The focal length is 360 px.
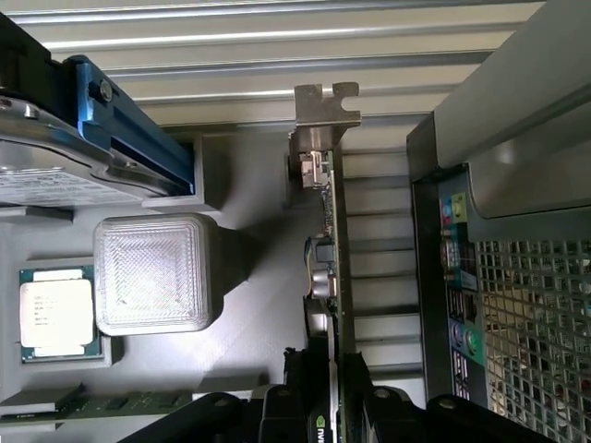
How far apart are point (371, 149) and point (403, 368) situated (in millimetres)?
139

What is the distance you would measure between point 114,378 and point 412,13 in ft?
0.994

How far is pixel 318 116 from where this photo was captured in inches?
4.95

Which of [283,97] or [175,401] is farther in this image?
[283,97]

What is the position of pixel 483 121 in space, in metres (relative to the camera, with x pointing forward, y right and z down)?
(0.135, 0.071, -0.039)

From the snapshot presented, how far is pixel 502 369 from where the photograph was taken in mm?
155

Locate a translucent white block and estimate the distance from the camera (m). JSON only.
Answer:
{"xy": [152, 272], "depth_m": 0.086}

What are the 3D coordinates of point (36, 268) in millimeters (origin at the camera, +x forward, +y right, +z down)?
(213, -153, 25)

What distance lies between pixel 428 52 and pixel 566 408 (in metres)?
0.212

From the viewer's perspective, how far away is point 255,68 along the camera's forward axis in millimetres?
238

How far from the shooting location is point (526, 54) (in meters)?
0.108

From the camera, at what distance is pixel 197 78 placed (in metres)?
0.238

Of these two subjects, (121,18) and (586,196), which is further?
(121,18)

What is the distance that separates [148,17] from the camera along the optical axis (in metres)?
0.241

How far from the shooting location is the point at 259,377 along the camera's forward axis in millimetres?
220

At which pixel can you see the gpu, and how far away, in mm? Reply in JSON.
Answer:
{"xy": [331, 240], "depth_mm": 149}

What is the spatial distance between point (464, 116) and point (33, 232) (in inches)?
9.86

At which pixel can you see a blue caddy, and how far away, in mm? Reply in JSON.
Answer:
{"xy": [120, 120], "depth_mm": 115}

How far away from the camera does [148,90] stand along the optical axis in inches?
9.38

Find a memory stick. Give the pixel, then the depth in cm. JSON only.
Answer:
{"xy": [102, 403], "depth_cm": 21.0}

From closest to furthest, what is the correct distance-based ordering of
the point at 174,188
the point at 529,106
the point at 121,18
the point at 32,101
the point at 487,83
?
the point at 32,101
the point at 529,106
the point at 487,83
the point at 174,188
the point at 121,18

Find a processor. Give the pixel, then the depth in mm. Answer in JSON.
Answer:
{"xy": [55, 312], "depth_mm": 208}
